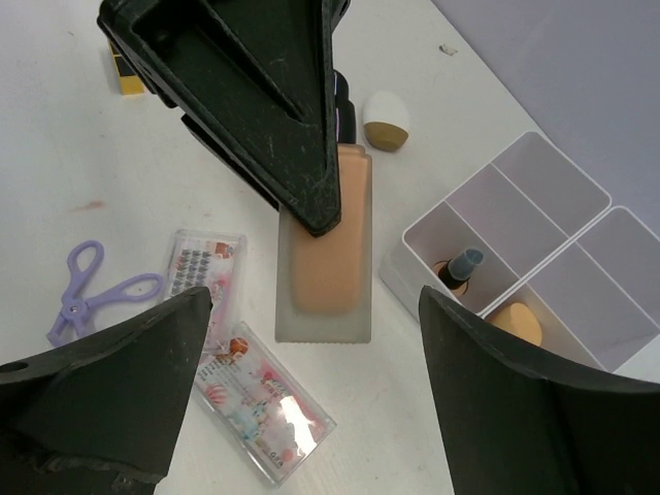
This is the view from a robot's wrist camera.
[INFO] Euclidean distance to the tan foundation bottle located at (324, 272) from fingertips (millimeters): 20
